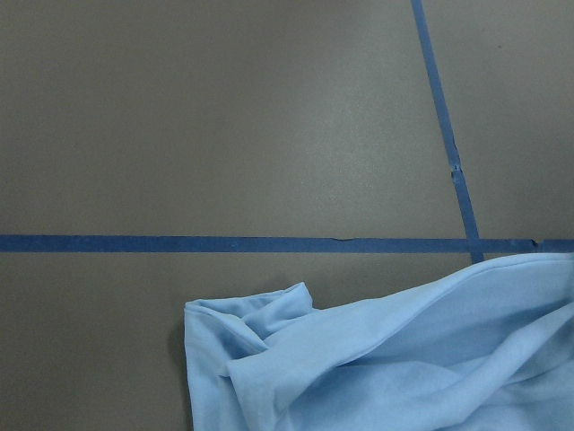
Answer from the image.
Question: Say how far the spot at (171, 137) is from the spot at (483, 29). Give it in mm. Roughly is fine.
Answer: It comes to 298 mm.

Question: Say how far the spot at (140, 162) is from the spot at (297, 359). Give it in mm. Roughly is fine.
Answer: It comes to 157 mm.

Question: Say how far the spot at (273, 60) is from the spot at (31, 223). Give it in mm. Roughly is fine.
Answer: It comes to 200 mm.

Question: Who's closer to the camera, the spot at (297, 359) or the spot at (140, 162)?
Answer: It's the spot at (297, 359).

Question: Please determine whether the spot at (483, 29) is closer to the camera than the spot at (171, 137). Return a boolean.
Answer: False

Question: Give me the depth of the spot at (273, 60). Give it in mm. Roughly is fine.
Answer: It's about 318 mm away.

